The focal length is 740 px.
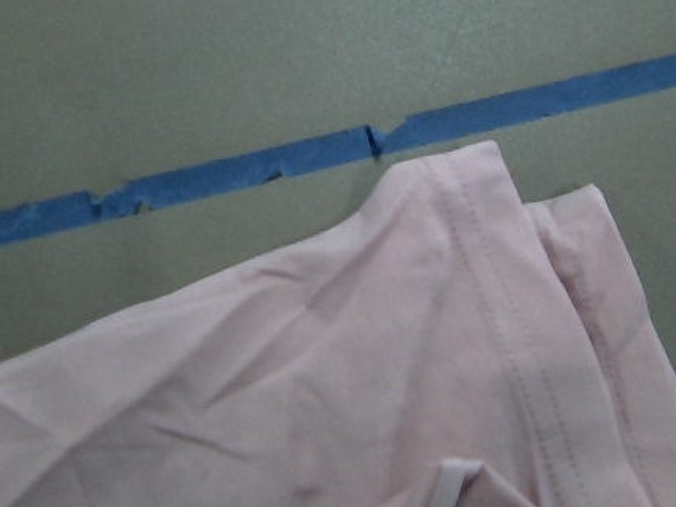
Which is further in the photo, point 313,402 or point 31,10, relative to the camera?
point 31,10

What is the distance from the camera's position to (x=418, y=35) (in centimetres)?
21.2

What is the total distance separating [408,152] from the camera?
0.667 feet

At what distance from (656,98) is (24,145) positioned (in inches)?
7.02

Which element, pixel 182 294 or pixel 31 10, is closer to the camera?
pixel 182 294

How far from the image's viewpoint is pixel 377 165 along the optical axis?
20.3 centimetres

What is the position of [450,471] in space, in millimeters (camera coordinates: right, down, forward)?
(26, 50, 173)

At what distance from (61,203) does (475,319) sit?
0.115 m

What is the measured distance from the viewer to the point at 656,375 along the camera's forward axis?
0.604ft

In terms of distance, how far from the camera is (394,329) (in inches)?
7.47

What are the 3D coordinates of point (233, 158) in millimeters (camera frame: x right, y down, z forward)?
(-29, -26, 203)

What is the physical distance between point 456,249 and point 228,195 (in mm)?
63

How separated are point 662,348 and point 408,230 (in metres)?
0.072

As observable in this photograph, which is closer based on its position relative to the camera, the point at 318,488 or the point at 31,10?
the point at 318,488

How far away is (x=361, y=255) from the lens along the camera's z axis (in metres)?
0.194

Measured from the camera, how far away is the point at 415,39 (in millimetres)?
211

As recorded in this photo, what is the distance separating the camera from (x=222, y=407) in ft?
0.613

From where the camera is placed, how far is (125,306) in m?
0.194

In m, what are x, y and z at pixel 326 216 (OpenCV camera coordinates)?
(-0.003, -0.010, 0.199)

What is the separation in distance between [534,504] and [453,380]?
34 millimetres

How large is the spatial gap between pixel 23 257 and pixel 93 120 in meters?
0.042
